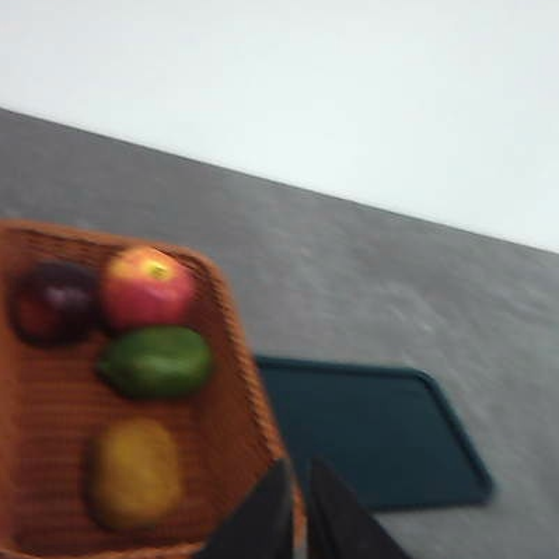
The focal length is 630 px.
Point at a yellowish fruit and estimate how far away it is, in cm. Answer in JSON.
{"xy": [136, 474], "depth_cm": 38.4}
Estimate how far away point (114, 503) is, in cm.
37.7
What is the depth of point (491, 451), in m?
0.66
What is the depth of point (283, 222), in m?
0.83
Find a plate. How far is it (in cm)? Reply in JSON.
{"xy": [371, 433], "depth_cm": 59.3}
